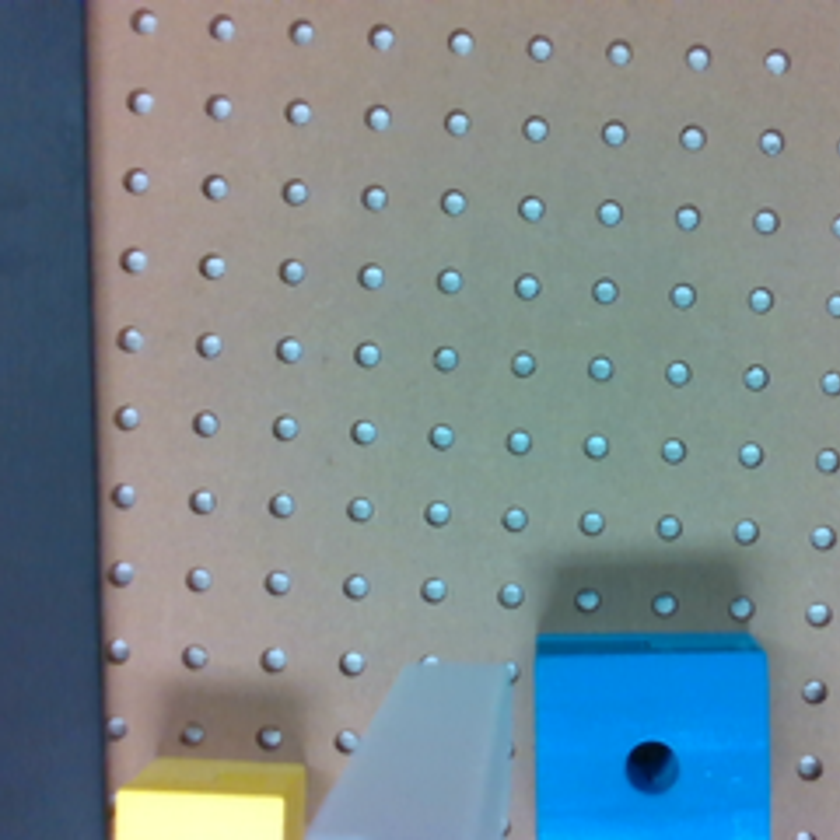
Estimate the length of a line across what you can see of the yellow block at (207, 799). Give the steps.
Real size ~ 5.4 cm
Edge pixels: (117, 799), (302, 799)
Size in pixels = 302 - 117 = 185 px
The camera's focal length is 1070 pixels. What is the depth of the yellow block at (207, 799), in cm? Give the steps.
Depth = focal length * real size / size in pixels = 1070 * 5.4 / 185 = 31.2 cm
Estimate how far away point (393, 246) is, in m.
0.347
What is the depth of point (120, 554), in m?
0.350
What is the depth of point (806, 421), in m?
0.350
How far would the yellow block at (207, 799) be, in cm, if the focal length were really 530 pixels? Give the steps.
Depth = focal length * real size / size in pixels = 530 * 5.4 / 185 = 15.5 cm
